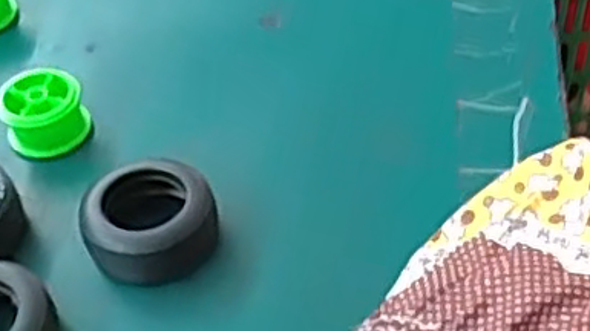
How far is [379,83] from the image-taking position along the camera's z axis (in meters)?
0.444

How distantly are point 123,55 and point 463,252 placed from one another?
22.6 cm

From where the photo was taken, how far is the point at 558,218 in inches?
11.50

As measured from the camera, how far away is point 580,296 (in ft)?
0.851

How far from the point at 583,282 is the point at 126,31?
0.282 metres

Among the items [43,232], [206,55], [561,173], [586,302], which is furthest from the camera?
[206,55]

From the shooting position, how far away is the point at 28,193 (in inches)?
16.30

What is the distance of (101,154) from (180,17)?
3.40 inches

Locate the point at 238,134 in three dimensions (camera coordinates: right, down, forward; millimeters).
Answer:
(-25, -14, 435)

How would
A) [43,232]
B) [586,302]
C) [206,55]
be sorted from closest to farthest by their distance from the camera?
[586,302] → [43,232] → [206,55]

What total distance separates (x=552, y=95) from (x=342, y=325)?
14.4 centimetres

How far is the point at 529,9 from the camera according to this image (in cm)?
45.8

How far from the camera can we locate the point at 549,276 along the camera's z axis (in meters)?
0.270

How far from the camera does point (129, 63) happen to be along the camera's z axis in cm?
46.1

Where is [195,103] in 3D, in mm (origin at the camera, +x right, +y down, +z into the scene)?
(-44, -28, 447)

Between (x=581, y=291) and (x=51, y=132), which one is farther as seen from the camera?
(x=51, y=132)

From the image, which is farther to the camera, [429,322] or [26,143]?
[26,143]

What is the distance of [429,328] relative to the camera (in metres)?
0.269

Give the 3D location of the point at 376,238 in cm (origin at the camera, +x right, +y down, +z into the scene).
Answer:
(3.3, 3.0, 39.4)

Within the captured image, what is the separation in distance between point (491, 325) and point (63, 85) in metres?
0.230

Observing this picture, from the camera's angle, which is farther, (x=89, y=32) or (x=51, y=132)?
(x=89, y=32)

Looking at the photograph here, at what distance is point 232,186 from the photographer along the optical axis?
0.415 m

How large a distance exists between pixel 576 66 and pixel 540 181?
2.568 ft
